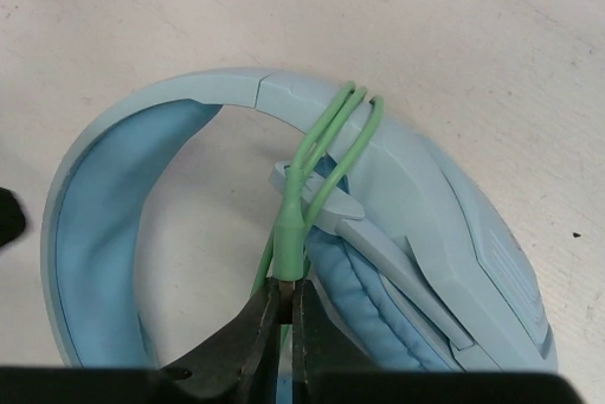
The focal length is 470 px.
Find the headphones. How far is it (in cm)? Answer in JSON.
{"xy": [419, 264], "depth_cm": 13.7}
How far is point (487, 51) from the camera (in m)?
0.22
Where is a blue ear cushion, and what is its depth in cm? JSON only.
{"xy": [351, 282], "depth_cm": 14.0}
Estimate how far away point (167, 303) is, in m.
0.24
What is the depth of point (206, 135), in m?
0.24
